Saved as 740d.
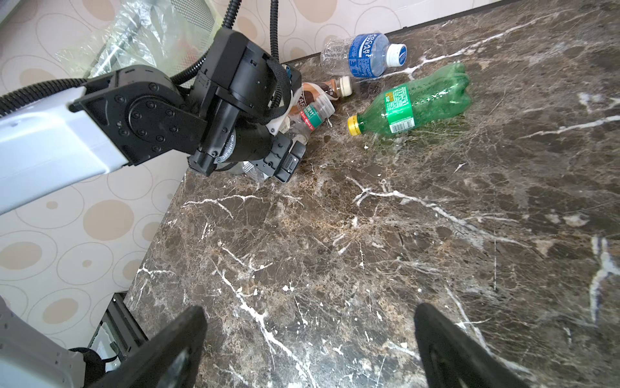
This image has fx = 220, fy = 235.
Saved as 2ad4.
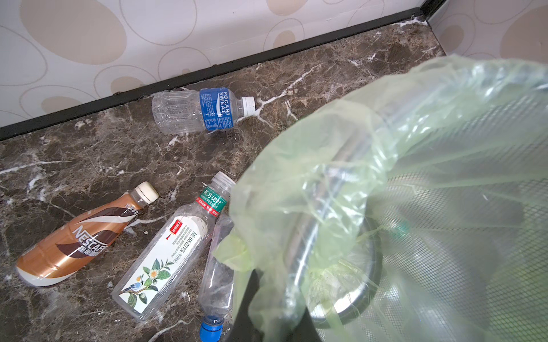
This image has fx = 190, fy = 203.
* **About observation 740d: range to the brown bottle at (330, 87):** 41.0cm
